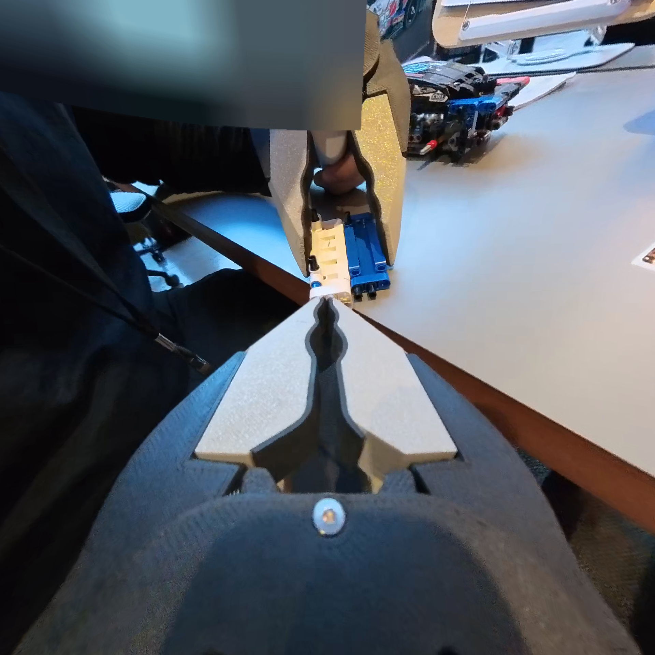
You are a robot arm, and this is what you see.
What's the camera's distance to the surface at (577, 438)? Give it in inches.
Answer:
The depth is 3.9 in.
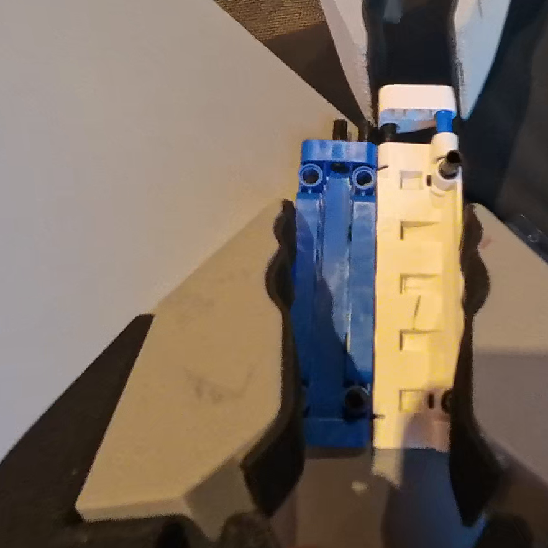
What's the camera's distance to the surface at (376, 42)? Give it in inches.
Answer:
The depth is 5.9 in.
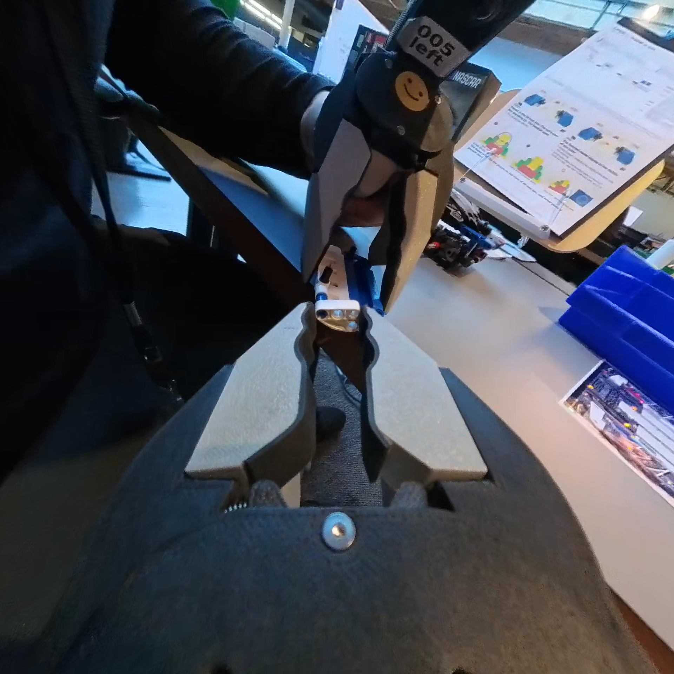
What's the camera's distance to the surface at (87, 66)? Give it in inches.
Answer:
The depth is 5.4 in.
